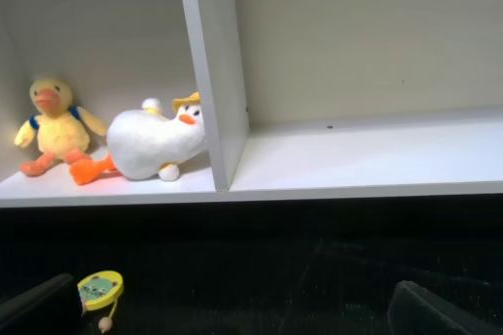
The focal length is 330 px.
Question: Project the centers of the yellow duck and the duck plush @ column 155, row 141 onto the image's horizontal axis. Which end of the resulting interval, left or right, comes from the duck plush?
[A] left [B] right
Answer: B

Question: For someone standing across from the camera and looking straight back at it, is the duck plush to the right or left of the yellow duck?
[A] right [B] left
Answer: B

